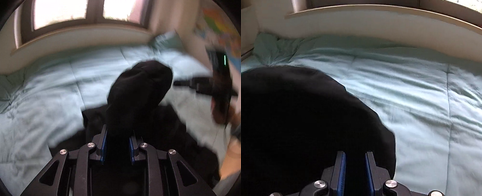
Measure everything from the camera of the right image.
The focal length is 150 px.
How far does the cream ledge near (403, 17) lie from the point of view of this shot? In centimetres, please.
From the lens, the cream ledge near (403, 17) is about 53.0 centimetres away.

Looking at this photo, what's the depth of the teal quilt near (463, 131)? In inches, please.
The distance between the lens and the teal quilt near (463, 131) is 13.4 inches.

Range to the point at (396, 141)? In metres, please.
The distance from the camera to the point at (396, 141) is 0.332 metres.

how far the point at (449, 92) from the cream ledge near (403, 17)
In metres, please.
The Euclidean distance from the point at (449, 92) to the cream ledge near (403, 17) measures 0.344 metres.

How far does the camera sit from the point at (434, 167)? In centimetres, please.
Measured from the camera, the point at (434, 167) is 27.7 centimetres away.

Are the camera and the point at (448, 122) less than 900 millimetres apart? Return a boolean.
True

